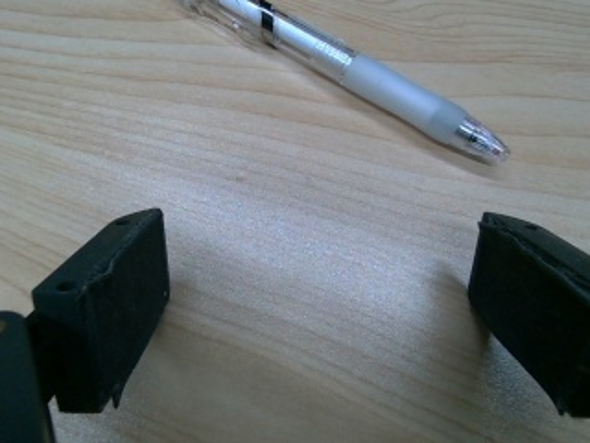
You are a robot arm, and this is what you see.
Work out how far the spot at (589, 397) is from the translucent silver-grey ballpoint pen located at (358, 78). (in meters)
My estimate is 0.101 metres.
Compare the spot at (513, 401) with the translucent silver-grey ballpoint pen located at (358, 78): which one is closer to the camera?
Going with the spot at (513, 401).
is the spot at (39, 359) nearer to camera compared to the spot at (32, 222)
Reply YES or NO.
YES
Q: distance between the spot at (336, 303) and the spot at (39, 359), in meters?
They're about 0.066 metres apart.
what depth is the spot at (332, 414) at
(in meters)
It's roughly 0.090 metres from the lens.
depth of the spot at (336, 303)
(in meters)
0.102 metres from the camera.
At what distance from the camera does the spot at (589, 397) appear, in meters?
It's about 0.066 metres away.
